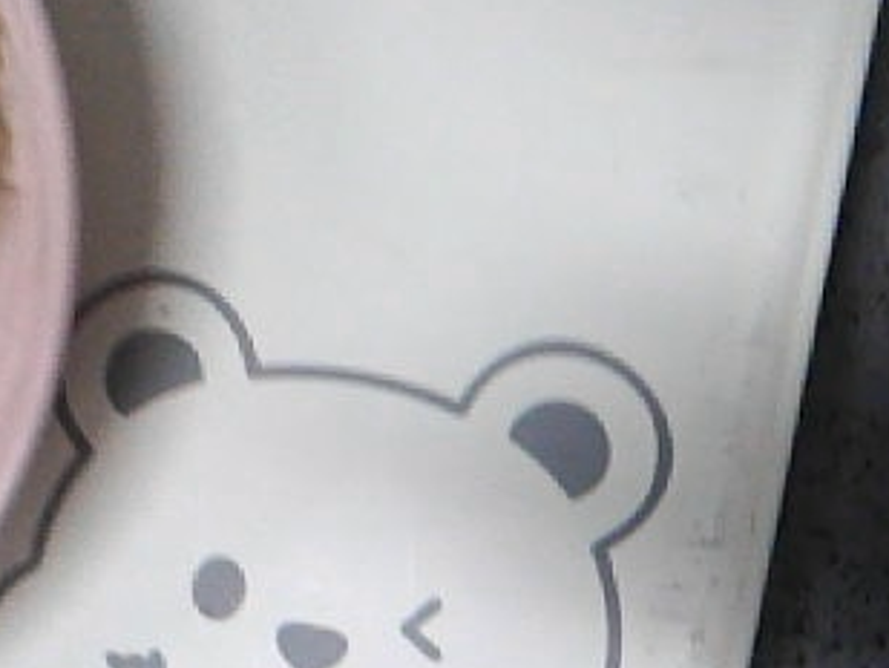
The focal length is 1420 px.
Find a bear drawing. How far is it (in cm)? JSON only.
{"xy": [358, 551], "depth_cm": 23.5}
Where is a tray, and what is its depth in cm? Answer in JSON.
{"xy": [461, 99], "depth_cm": 23.0}
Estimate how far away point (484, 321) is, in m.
0.230
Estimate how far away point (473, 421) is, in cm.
23.1
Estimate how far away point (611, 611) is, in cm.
22.9
